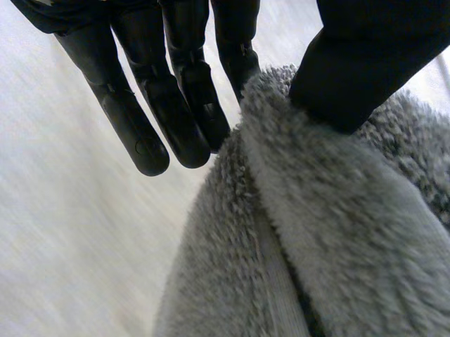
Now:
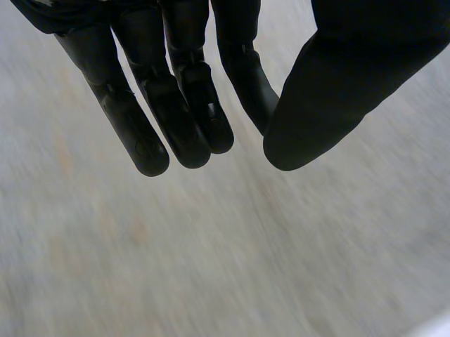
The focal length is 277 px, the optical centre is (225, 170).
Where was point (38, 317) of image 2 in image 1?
out of view
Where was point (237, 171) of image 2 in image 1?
[71, 156]
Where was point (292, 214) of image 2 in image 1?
[125, 209]
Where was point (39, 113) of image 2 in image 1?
out of view
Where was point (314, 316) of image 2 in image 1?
[126, 314]
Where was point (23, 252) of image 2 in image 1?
out of view
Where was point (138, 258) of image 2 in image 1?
out of view
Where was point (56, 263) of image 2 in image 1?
out of view
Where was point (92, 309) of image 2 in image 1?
out of view
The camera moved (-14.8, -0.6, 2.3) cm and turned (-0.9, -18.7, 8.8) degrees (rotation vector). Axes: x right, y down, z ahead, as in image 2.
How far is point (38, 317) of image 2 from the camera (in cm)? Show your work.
Match in image 1: out of view, so can't triangulate
Estimated depth ≈ 45.6 cm
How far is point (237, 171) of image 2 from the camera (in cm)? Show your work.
Match in image 1: (71, 156)
Lens distortion: small
With the camera's turn undone = (71, 156) rotated by (0.9, 18.7, -8.8) degrees = (173, 168)
Shift in x = 173 − 237 = -64 px
Pixels from centre = 173 − 225 = -52 px
Depth = (focal length × move right − pixels from centre × move ahead) ÷ shift = (277 × (-14.8) − (-52) × 2.3) ÷ (-64) = (-4099.6 − (-119.6)) ÷ (-64) = -3980 ÷ (-64) = 62.2 cm
